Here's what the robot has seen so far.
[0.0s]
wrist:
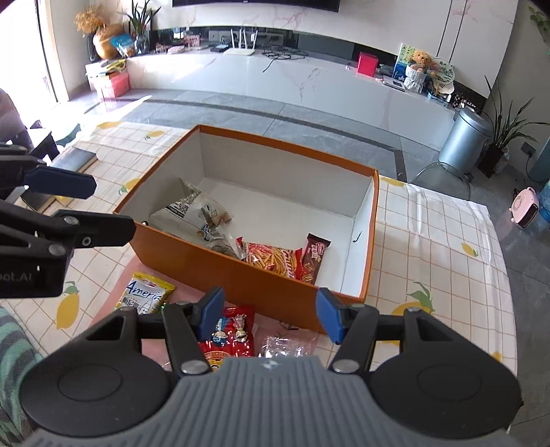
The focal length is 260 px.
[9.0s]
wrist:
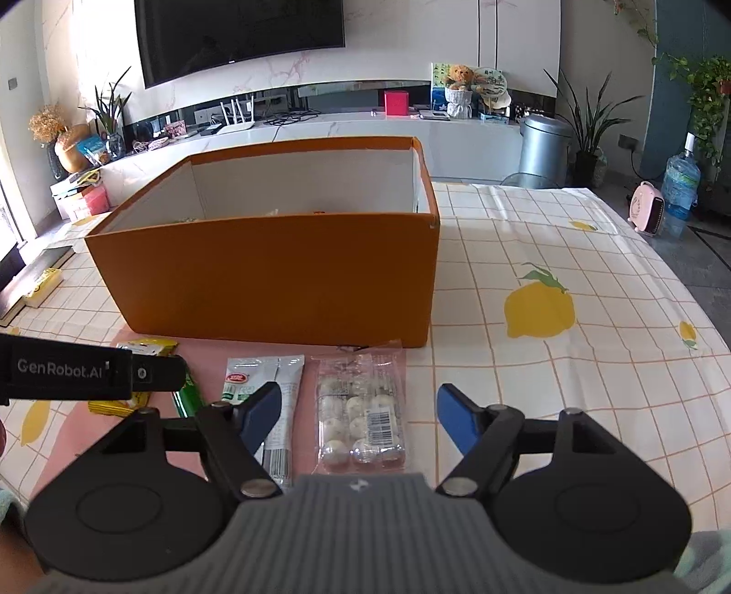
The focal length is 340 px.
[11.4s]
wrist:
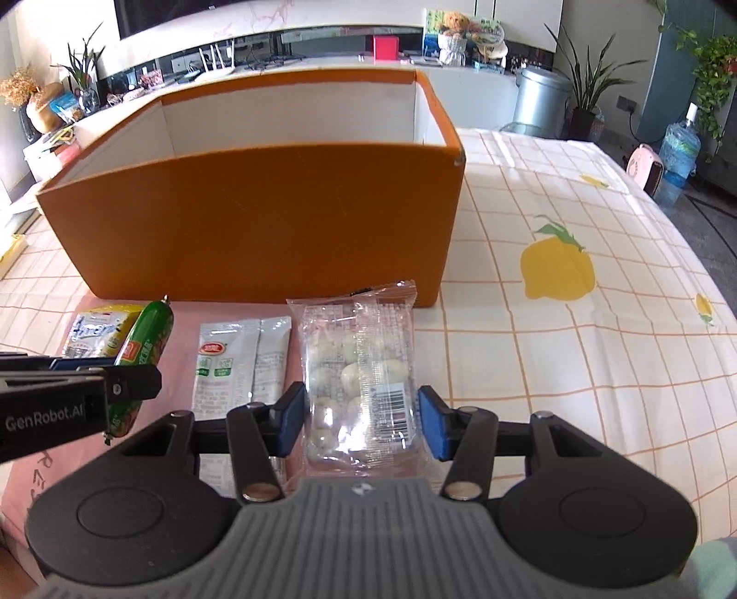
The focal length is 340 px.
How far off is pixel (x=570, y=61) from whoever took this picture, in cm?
130.4 cm, roughly.

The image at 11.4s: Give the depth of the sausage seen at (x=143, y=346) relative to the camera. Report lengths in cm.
That's 15.7 cm.

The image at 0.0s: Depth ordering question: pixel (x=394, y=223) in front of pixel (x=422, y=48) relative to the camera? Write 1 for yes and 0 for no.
1

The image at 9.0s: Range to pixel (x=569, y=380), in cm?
Close to 22.5 cm.

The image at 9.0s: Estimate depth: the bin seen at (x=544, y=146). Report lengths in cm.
Roughly 128.2 cm from the viewpoint.

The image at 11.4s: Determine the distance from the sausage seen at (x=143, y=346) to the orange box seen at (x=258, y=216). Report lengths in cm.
That's roughly 9.5 cm.

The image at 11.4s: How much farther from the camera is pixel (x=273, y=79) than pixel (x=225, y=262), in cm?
Roughly 8.3 cm.

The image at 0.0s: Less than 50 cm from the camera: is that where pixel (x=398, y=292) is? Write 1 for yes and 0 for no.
1

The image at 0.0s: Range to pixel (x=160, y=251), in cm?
Estimated at 28.3 cm.

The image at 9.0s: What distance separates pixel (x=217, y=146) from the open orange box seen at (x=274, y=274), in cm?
It comes to 174.0 cm.

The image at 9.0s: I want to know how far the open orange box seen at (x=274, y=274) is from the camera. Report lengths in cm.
21.7 cm, roughly.

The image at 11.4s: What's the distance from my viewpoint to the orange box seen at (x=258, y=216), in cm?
Somewhere near 16.5 cm.

